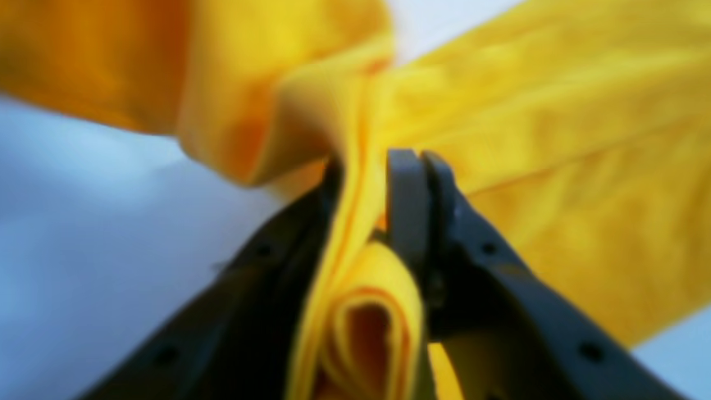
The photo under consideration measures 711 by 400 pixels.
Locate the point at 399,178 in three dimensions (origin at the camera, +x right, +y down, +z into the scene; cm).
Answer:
(1.0, -0.5, 9.8)

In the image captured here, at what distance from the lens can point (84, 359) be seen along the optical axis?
0.212m

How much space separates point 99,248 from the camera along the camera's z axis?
214mm

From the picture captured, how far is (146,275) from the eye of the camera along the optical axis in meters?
0.209

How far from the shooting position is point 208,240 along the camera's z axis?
205 mm

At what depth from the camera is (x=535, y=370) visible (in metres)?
0.062

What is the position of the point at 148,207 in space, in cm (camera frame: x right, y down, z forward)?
(-9.4, 0.4, 21.1)

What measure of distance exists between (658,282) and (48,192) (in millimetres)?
268

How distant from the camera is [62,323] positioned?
21.5 cm

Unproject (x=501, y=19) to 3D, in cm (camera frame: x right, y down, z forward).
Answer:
(6.4, -7.9, 19.1)

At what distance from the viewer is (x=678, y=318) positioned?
0.165 meters

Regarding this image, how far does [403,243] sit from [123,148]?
17.2cm

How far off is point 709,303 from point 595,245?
0.056m

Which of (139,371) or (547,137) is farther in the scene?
(547,137)

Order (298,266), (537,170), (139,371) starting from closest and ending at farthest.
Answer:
(139,371), (298,266), (537,170)

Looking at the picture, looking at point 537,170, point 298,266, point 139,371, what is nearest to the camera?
point 139,371

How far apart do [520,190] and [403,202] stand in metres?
0.082

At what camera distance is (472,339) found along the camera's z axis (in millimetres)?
84

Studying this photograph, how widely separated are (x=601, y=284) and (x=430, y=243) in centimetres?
10.2

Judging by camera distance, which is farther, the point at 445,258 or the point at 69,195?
the point at 69,195

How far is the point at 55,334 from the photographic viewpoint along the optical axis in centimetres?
21.5

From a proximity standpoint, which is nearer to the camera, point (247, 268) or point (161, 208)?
point (247, 268)
